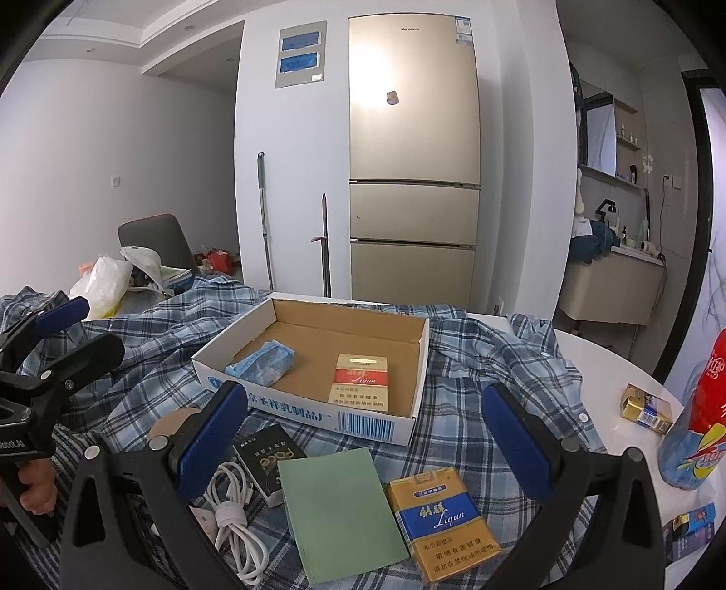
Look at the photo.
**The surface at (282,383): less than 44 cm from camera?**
yes

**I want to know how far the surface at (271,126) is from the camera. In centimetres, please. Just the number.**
143.6

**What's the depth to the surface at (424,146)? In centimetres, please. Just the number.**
92.6

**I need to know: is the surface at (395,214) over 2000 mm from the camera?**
no

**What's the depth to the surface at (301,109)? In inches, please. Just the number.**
53.8

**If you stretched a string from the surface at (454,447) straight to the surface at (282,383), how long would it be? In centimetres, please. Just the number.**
19.5

